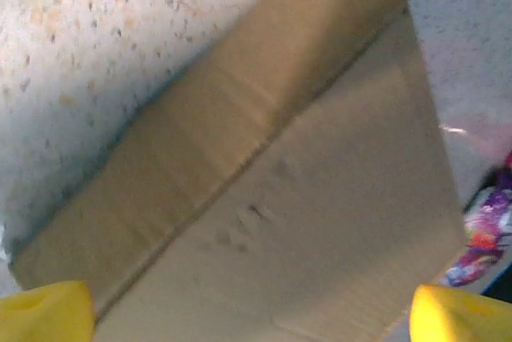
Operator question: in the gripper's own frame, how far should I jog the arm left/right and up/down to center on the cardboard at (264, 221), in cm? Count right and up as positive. [+0.5, -2.4]
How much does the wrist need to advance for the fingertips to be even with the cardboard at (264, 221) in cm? 6.4
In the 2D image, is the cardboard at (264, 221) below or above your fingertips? above
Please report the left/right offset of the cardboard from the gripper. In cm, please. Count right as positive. +0.5
